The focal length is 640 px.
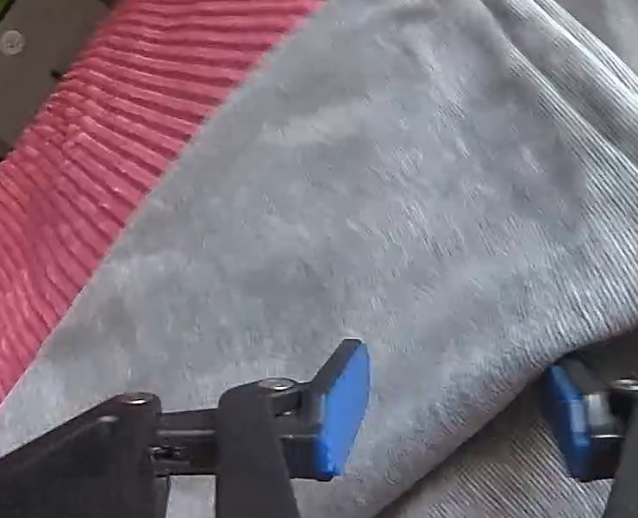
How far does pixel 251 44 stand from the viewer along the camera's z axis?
383 mm

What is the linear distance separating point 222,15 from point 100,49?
0.726 ft

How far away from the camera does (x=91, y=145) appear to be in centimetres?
49.3

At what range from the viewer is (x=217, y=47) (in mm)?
417

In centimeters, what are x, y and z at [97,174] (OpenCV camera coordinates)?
(-16.5, -5.9, 45.8)

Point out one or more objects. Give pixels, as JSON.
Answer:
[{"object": "pants", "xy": [528, 157]}]

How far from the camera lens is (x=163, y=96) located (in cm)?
44.4

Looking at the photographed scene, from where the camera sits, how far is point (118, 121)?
0.476m

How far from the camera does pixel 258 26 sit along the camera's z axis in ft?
1.273

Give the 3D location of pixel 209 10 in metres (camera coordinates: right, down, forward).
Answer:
(-0.087, -0.181, 0.455)

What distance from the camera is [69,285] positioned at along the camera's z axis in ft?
1.374

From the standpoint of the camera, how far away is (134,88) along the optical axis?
48.7 cm
